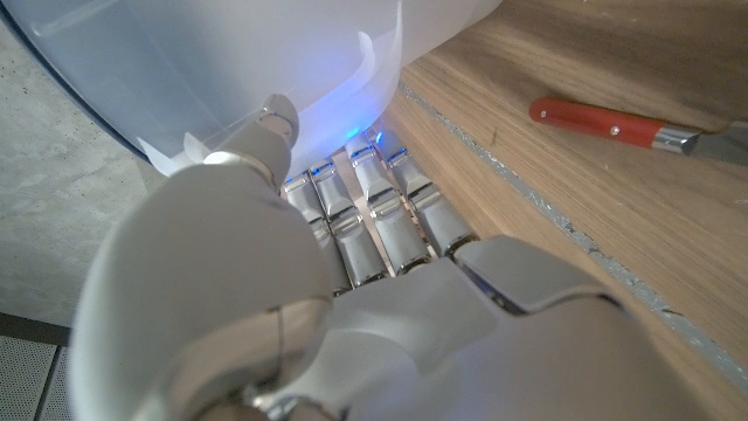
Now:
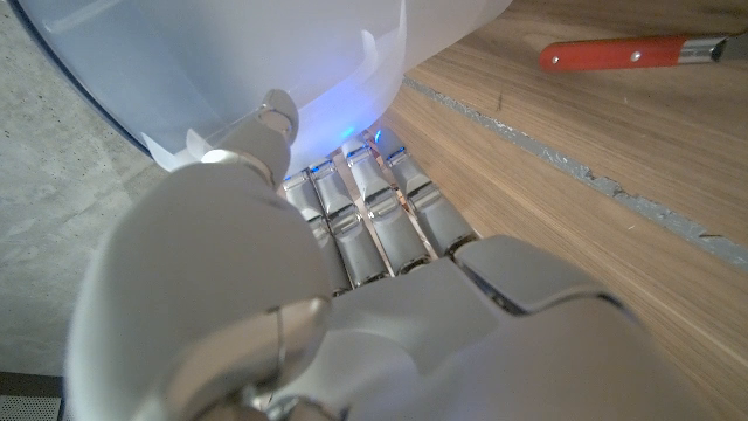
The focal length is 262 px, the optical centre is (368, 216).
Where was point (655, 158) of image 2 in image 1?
[628, 227]
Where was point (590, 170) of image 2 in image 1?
[571, 223]
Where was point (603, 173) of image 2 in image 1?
[582, 229]
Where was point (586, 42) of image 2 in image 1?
[573, 103]
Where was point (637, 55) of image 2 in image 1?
[616, 129]
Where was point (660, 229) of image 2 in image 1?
[629, 294]
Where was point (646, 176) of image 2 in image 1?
[620, 241]
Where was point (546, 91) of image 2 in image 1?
[536, 139]
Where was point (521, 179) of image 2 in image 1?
[509, 214]
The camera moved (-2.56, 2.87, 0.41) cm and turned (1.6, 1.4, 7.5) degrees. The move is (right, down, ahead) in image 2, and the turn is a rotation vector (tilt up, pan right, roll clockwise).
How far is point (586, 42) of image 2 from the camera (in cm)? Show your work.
Match in image 1: (573, 103)
Lens distortion: small, but non-square pixels can throw off triangulation
Depth: about 19.1 cm
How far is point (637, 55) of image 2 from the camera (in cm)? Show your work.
Match in image 1: (616, 129)
Lens distortion: small, but non-square pixels can throw off triangulation
Depth: about 16.5 cm
